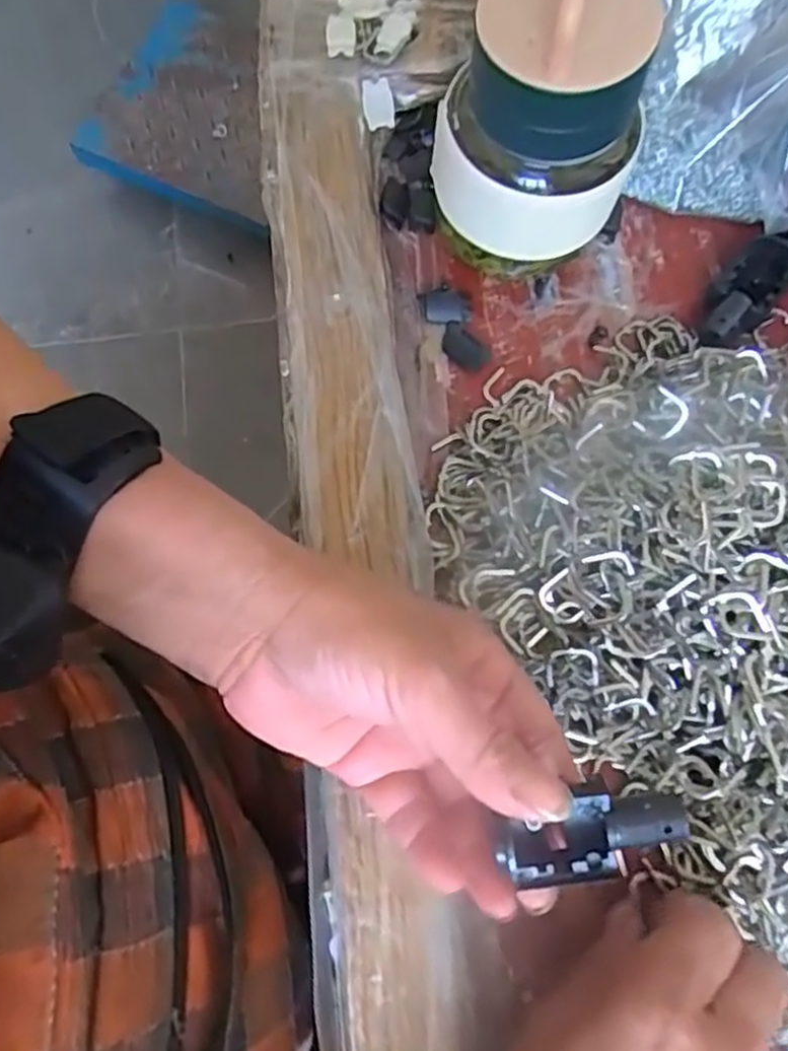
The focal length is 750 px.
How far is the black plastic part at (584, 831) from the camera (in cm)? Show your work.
Opposite edges: (511, 882), (680, 799)
Physical size ≈ 5.3 cm
Size in the image = √((680 − 511)² + (882 − 799)²) = 188 px
Distance from the camera = focal length × physical size / size in the image = 750 × 5.3 / 188 = 21.1 cm
